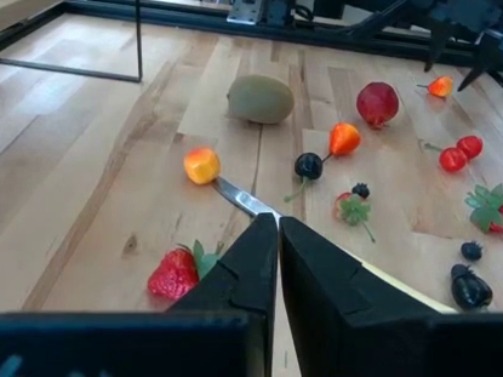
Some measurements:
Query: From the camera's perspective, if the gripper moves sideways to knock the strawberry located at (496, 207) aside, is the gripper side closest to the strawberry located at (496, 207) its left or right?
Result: right
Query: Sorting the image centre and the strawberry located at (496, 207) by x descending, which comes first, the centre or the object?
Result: the object
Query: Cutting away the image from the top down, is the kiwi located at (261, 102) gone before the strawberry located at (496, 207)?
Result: yes
